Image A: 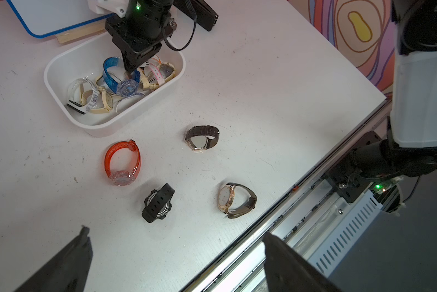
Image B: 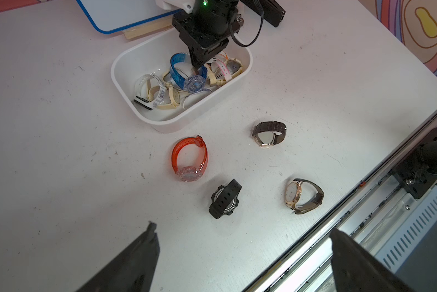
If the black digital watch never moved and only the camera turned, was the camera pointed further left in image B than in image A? Yes.
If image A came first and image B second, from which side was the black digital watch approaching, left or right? Left.
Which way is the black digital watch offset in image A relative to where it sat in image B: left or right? Left.
